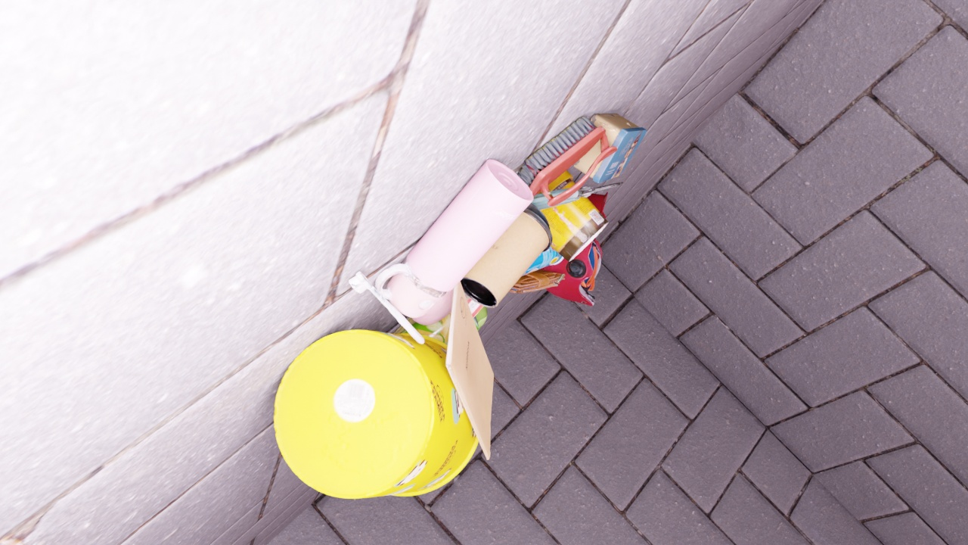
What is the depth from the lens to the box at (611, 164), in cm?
104.0
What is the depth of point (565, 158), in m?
0.88
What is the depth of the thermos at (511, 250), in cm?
94.6
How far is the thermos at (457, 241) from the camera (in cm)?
76.5
